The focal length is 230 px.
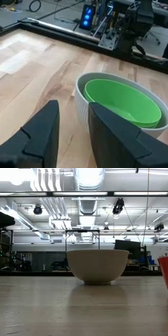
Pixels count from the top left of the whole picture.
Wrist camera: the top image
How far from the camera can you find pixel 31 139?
6.8 cm

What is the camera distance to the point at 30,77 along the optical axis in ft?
1.68

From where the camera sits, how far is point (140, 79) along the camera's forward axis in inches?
27.35

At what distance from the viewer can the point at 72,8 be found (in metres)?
4.18

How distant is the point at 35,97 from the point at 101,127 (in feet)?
1.24

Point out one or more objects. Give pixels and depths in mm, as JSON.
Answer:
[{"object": "nested bowls", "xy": [125, 103], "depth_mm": 427}]

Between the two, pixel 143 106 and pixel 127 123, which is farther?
pixel 143 106

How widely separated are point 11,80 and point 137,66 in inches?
17.80

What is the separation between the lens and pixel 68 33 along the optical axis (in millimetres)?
844

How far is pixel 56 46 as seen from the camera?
74.1 cm

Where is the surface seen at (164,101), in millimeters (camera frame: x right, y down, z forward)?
(202, 43, 607)

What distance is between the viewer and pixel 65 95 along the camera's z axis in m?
0.49

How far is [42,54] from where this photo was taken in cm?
65.1

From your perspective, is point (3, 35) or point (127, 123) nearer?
point (127, 123)

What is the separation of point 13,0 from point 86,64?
147.44 inches

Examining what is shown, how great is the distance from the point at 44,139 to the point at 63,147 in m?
0.29

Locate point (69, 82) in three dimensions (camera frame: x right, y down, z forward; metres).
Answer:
(-0.035, -0.004, 0.545)

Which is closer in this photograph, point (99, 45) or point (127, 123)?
point (127, 123)
